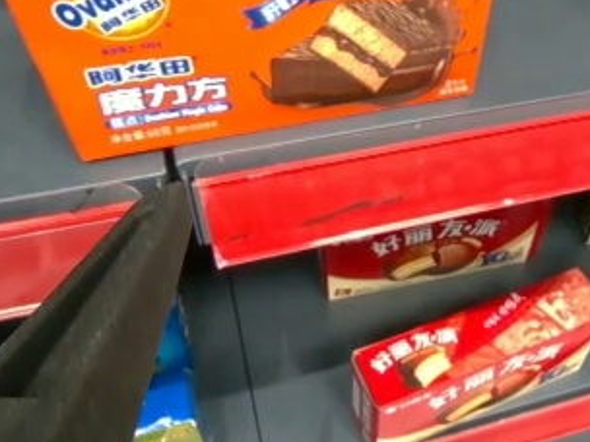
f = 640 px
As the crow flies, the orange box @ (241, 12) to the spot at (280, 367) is forty-nine centimetres.
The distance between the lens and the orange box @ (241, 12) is twenty-five centimetres.
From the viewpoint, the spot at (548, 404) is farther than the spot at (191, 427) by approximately nine centimetres.
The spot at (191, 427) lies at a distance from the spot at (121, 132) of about thirty-two centimetres.
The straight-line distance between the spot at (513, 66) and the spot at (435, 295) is forty-four centimetres.
